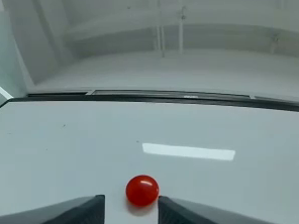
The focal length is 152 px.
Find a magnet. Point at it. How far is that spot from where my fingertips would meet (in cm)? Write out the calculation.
Where the fingertips would meet: pixel (121, 193), depth ≈ 10.7 cm
Magnet: pixel (140, 190), depth ≈ 12.1 cm
Ahead = object depth − fingertip depth = 12.1 − 10.7 = 1.4 cm
Right of the fingertips ≈ 1.6 cm
Down from the fingertips ≈ 0.5 cm
Distance = √(ahead² + right² + down²) = √(1.4² + 1.6² + 0.5²) = 2.2 cm
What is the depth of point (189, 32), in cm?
152.6
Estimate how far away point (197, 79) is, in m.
1.015
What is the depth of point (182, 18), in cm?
130.6
